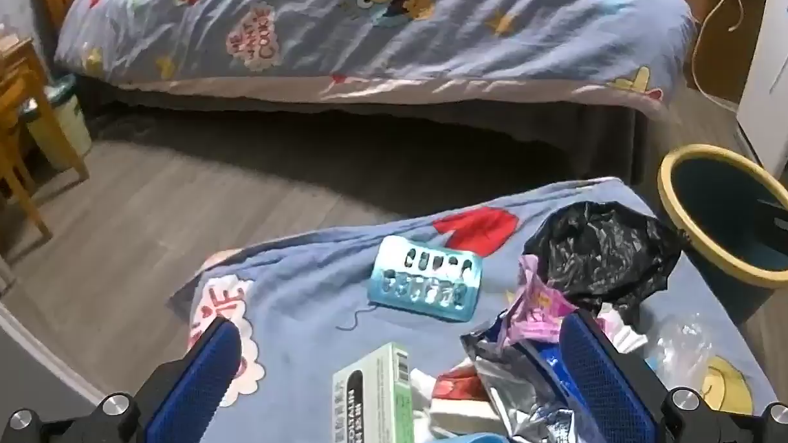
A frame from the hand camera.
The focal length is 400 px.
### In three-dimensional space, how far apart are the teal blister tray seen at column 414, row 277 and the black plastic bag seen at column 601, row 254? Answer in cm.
17.3

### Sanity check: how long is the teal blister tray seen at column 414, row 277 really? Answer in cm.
9.9

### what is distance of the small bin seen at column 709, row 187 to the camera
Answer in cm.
48.5

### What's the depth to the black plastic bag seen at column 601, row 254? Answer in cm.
32.5

